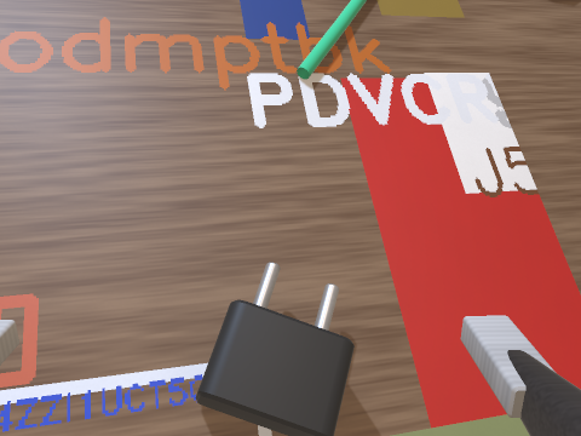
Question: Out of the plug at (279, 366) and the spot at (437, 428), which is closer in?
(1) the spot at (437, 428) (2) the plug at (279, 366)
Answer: 2

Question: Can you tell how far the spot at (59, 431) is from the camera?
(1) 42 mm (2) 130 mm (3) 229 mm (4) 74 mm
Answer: 2

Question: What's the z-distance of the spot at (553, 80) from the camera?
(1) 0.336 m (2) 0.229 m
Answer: 2

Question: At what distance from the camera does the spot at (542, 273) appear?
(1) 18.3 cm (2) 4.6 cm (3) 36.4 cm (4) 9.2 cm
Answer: 1

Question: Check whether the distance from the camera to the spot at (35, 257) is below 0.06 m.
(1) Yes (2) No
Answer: 2

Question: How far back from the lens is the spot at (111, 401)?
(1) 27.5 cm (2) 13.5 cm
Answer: 2

